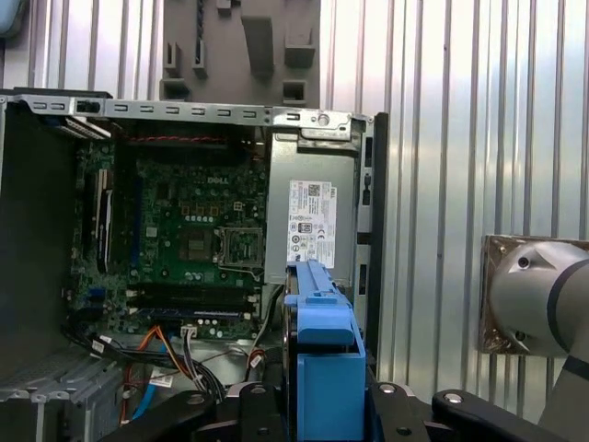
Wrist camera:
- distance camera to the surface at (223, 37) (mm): 482
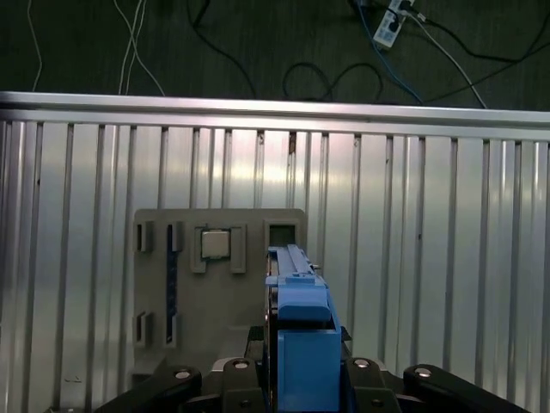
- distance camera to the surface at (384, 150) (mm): 421
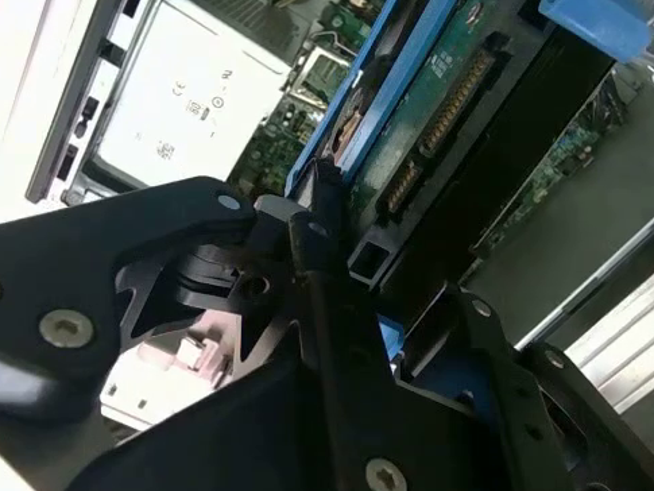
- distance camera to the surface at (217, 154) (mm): 327
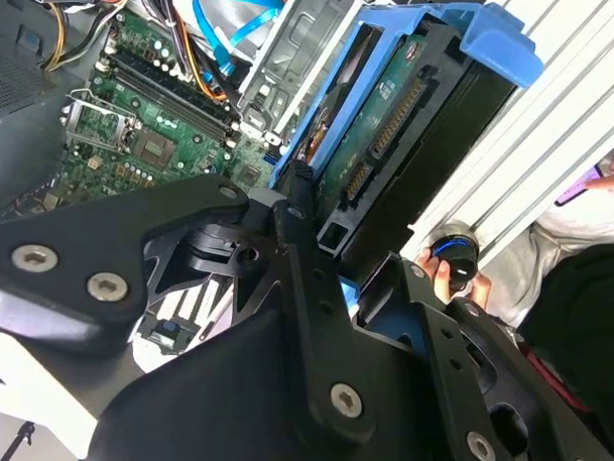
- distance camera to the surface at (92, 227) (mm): 76
